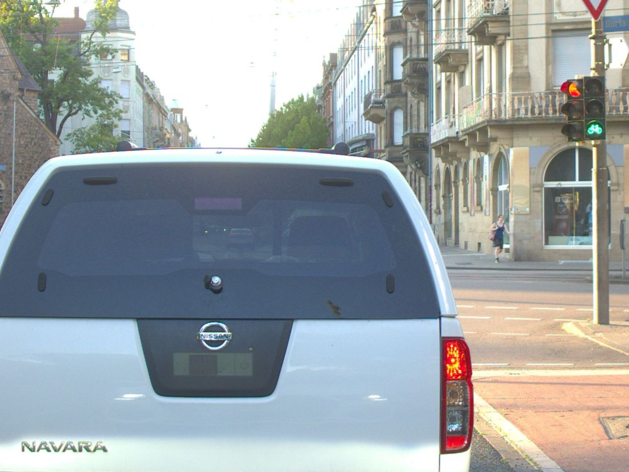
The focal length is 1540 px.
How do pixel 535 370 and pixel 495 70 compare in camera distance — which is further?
pixel 495 70

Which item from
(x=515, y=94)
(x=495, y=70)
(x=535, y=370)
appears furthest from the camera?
(x=495, y=70)

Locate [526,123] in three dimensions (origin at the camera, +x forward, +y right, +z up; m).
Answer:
(51.31, 7.05, 3.73)

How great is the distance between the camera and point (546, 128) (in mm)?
51106

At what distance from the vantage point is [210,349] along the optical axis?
190 inches

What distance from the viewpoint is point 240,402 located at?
5.03 m

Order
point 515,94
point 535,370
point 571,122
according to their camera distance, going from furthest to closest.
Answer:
point 515,94
point 571,122
point 535,370

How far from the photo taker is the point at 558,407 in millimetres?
11876

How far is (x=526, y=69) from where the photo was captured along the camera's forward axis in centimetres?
5166

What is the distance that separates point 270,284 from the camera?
6165 millimetres

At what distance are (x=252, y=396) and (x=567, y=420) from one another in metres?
6.56

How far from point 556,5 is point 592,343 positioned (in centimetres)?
3493

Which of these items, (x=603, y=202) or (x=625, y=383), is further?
(x=603, y=202)

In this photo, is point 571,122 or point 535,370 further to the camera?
point 571,122

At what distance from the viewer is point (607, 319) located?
21.1 m

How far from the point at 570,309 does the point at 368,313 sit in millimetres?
18169

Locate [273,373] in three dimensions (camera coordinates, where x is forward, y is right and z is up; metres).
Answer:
(5.00, -0.13, -0.45)

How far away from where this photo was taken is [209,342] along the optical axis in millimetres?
5011

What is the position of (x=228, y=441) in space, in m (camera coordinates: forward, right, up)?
(5.04, -0.28, -0.67)

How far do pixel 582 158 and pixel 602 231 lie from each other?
11429 millimetres

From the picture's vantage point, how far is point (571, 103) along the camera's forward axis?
50.4m

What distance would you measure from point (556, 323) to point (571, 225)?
1242 inches

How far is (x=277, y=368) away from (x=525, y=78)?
156 ft
